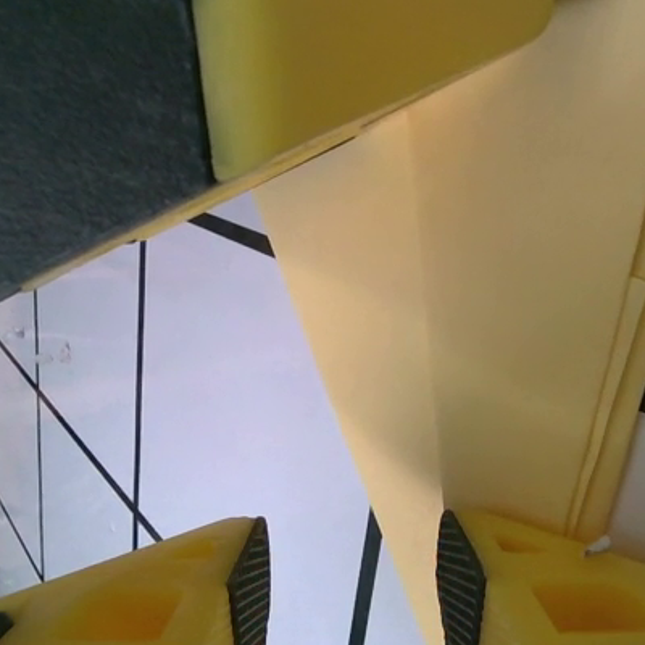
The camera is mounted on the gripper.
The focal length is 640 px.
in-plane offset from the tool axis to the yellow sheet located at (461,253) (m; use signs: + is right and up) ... +0.016, +0.038
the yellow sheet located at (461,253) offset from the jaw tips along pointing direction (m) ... 0.021
